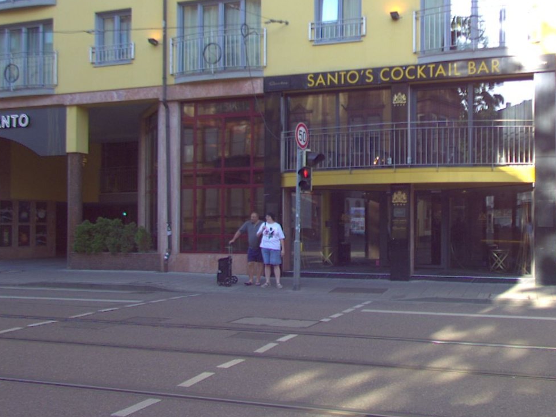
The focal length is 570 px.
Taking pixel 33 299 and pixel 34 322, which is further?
pixel 33 299

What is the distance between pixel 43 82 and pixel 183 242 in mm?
6892

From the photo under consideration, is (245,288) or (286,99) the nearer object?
(245,288)

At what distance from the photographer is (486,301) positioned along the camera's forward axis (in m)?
10.7

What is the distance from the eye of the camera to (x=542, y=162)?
12.5 metres

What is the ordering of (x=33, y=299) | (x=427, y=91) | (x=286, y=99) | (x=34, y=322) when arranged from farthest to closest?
(x=286, y=99), (x=427, y=91), (x=33, y=299), (x=34, y=322)

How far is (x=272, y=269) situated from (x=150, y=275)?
14.4 feet

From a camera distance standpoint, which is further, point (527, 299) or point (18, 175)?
point (18, 175)

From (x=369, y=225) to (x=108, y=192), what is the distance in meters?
11.5

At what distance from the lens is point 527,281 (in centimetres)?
1267

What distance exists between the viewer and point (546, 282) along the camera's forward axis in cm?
1232

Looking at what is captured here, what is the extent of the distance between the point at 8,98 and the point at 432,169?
1376 cm

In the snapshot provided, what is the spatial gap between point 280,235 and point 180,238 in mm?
4261

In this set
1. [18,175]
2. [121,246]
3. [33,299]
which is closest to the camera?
[33,299]

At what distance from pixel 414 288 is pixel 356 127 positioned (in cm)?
460

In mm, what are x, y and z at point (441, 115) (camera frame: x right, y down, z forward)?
(4149, -2306, 13929)

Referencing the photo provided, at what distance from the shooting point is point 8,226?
23934 mm

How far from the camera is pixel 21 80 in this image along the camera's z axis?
62.7 feet

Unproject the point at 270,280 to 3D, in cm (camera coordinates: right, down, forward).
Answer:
(-15, 171, 1401)

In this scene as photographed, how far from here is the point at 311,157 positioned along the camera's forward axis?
12.9 meters

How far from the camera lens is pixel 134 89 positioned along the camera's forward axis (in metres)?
17.3

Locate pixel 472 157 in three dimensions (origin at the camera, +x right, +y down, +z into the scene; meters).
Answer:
(4.77, -1.21, 13.34)

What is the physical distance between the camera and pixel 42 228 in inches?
1003
